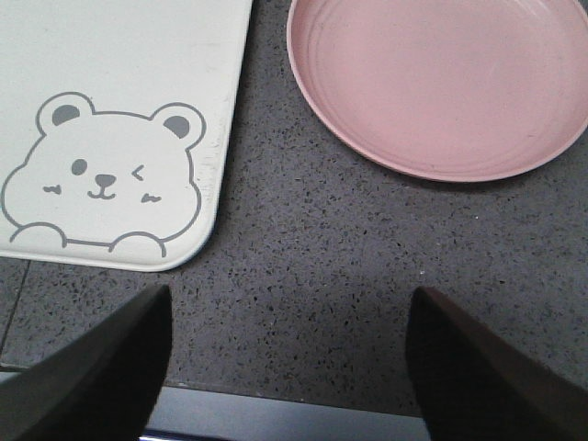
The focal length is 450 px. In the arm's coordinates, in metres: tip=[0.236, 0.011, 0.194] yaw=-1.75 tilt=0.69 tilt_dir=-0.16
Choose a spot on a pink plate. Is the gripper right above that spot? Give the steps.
Pink plate: pixel (460, 91)
Spot straight below the gripper: (290, 339)
Offset right in the picture ≈ 0.110 m
Offset up in the picture ≈ 0.161 m
Picture right, in the arm's axes = (cos(yaw), sin(yaw)) = (cos(-1.75), sin(-1.75)) = (-0.178, -0.984)
Picture up, in the arm's axes = (-sin(yaw), cos(yaw)) = (0.984, -0.178)
Move = offset right × picture right + offset up × picture up = 0.110 × (-0.178, -0.984) + 0.161 × (0.984, -0.178) = (0.139, -0.137) m
New position = tip + move = (0.236, 0.011) + (0.139, -0.137) = (0.375, -0.126) m
Distance to move = √(0.139² + (-0.137)²) = 0.195 m
Lined up (within 0.02 m)? 0.195 ≥ 0.02, so no
